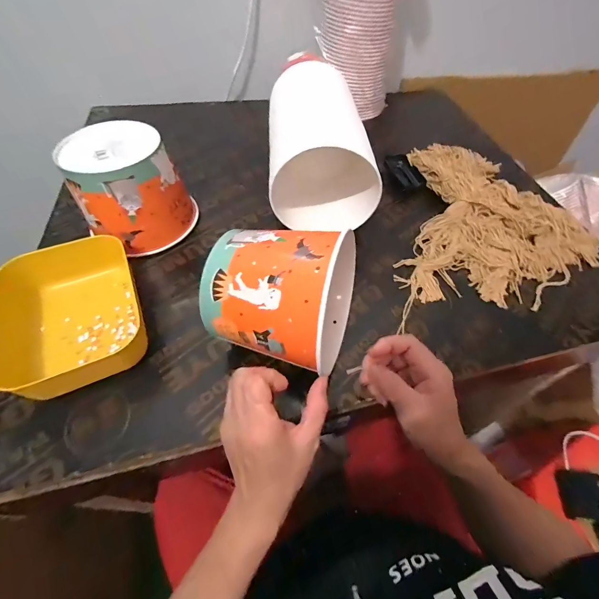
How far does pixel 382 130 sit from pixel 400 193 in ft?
1.019

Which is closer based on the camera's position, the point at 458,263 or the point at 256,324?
the point at 256,324

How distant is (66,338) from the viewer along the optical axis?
44.3 centimetres

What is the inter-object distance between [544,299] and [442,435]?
0.319 m

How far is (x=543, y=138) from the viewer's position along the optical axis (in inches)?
49.55

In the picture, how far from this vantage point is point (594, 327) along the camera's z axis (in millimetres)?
434

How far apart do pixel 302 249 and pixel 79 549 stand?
698 millimetres

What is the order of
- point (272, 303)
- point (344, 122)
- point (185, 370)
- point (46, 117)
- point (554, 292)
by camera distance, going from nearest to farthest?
point (272, 303) → point (185, 370) → point (554, 292) → point (344, 122) → point (46, 117)

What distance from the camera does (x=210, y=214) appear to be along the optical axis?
57.7cm

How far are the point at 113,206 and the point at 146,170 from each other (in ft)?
0.220

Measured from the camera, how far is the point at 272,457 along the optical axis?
0.284 meters

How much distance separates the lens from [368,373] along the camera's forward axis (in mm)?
320

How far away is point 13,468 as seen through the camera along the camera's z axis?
368 millimetres

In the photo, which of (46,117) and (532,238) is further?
(46,117)

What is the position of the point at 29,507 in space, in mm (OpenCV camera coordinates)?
(-422, 325, 597)

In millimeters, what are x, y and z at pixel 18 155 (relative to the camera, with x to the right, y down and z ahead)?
(-615, -323, 766)

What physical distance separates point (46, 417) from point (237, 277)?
0.254 metres

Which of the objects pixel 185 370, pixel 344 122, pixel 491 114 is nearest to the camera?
pixel 185 370

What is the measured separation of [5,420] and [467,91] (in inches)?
71.45

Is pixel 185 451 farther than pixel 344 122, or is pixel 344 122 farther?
pixel 344 122

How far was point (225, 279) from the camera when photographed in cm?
33.9

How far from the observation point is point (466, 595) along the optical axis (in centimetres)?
25.3

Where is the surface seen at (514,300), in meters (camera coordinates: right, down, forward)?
(0.322, 0.002, 0.464)
